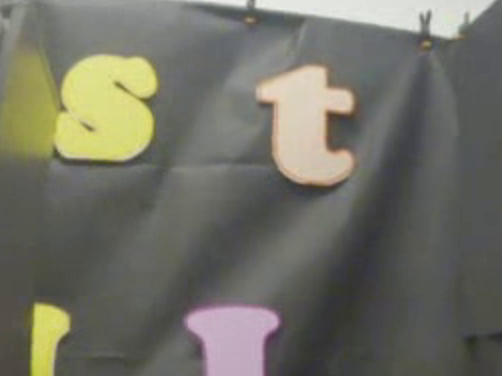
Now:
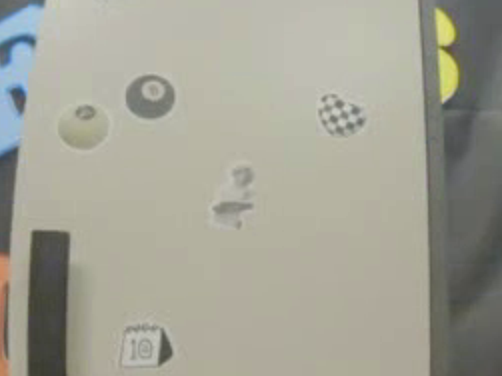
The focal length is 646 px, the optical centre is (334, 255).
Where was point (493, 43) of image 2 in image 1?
[199, 95]
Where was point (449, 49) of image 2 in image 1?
[147, 100]
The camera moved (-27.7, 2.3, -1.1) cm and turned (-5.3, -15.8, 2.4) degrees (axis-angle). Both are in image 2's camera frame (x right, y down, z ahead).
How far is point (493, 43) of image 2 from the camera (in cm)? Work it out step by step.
Same point in image 1: (199, 95)
Lens distortion: too large to triangulate
Depth ≈ 119.6 cm
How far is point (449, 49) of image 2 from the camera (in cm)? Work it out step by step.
Same point in image 1: (147, 100)
Lens distortion: too large to triangulate
Depth ≈ 118.5 cm
